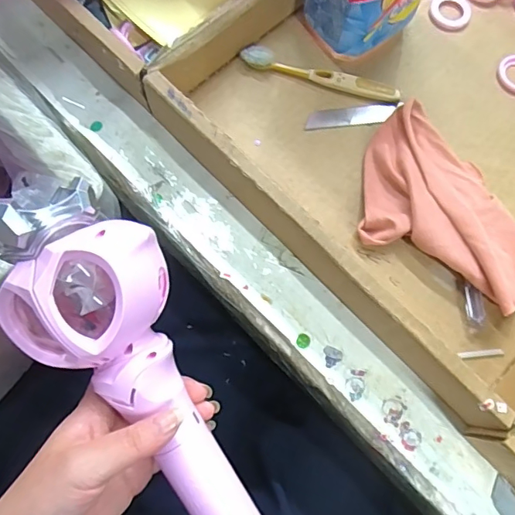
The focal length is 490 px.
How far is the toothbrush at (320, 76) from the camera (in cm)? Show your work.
Edge pixels: (240, 52), (400, 101)
Physical size across the line of sight: about 14.3 cm
Apparent size = sqrt((400 - 240)^2 + (101 - 52)^2) = 167 px
Depth = focal length * physical size / apparent size = 490 * 14.3 / 167 = 42.0 cm
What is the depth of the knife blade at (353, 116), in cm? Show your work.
Edge pixels: (306, 121), (394, 111)
Physical size across the line of sight: about 7.6 cm
Apparent size = sqrt((394 - 306)^2 + (121 - 111)^2) = 89 px
Depth = focal length * physical size / apparent size = 490 * 7.6 / 89 = 41.8 cm
